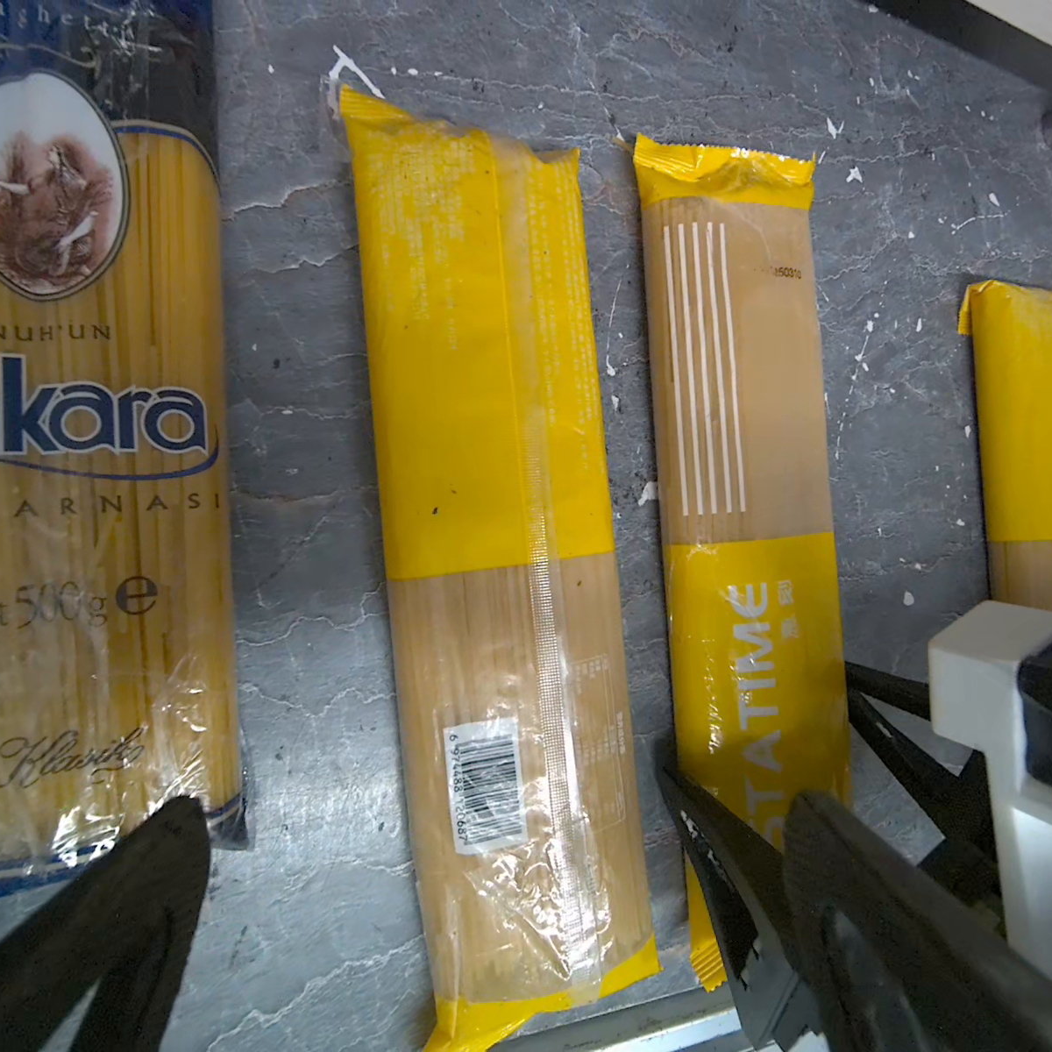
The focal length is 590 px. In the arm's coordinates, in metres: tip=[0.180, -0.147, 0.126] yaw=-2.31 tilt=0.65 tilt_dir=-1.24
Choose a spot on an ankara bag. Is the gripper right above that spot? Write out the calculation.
Ankara bag: at (60, 457)
Spot straight below the gripper: (375, 691)
Gap right in the image ≈ -0.087 m
Gap up in the image ≈ 0.067 m
Image right, in the arm's axes = (cos(yaw), sin(yaw)) = (cos(-2.31), sin(-2.31)) = (-0.674, -0.739)
Image up, in the arm's axes = (-sin(yaw), cos(yaw)) = (0.739, -0.674)
Move = gap right × image right + gap up × image up = -0.087 × (-0.674, -0.739) + 0.067 × (0.739, -0.674) = (0.108, 0.019) m
Target = tip + move = (0.180, -0.147) + (0.108, 0.019) = (0.288, -0.128) m
Length of the move = √(0.108² + 0.019²) = 0.110 m
Lined up (within 0.02 m)? 0.110 ≥ 0.02, so no
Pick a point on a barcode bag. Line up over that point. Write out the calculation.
Barcode bag: at (479, 457)
Spot straight below the gripper: (375, 691)
Gap right in the image ≈ 0.029 m
Gap up in the image ≈ 0.074 m
Image right, in the arm's axes = (cos(yaw), sin(yaw)) = (cos(-2.31), sin(-2.31)) = (-0.674, -0.739)
Image up, in the arm's axes = (-sin(yaw), cos(yaw)) = (0.739, -0.674)
Move = gap right × image right + gap up × image up = 0.029 × (-0.674, -0.739) + 0.074 × (0.739, -0.674) = (0.035, -0.071) m
Target = tip + move = (0.180, -0.147) + (0.035, -0.071) = (0.215, -0.218) m
Length of the move = √(0.035² + (-0.071)²) = 0.079 m
Lined up already (within 0.02 m)? 0.079 ≥ 0.02, so no
